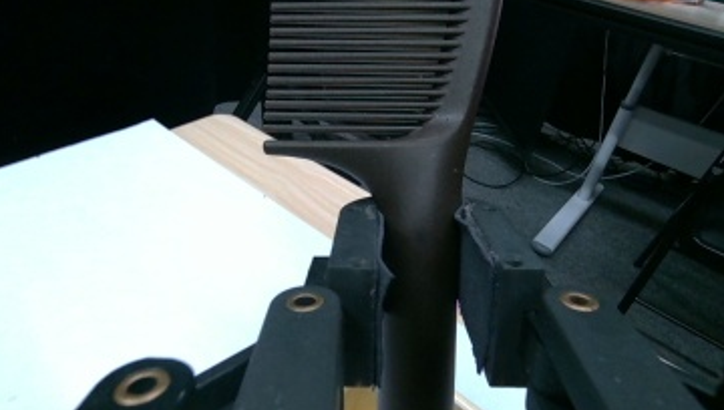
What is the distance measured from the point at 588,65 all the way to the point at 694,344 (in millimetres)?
935

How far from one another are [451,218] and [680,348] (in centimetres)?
130.0

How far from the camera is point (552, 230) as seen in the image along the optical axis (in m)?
1.343

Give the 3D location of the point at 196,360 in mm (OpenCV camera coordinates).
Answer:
(-107, 101, 286)

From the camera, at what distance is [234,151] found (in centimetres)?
50.4

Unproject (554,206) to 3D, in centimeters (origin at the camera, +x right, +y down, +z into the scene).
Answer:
(67.3, 0.3, 149.8)

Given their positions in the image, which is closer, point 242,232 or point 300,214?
point 242,232

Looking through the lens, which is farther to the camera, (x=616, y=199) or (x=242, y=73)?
(x=616, y=199)

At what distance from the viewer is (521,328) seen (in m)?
0.073

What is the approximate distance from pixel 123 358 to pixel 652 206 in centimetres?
173.6

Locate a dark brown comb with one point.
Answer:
(389, 59)

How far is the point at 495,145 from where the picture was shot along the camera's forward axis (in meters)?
1.780

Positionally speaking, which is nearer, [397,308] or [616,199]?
[397,308]

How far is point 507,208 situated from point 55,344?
138.3 cm

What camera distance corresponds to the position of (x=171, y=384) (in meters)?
0.059

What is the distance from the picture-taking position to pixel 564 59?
126.7cm

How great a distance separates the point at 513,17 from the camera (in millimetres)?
1364

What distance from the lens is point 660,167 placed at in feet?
5.062
